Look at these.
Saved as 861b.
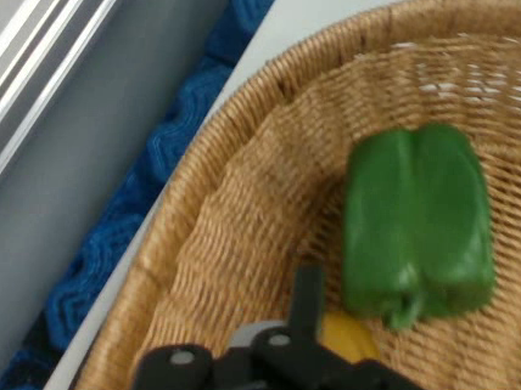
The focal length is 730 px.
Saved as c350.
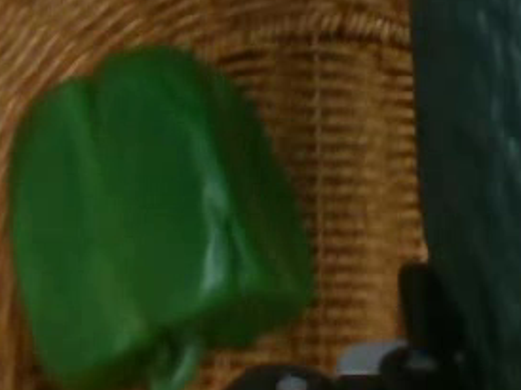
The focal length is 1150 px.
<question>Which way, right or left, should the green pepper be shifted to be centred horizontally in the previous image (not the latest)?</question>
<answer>left</answer>
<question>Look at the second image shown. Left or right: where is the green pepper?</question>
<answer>left</answer>
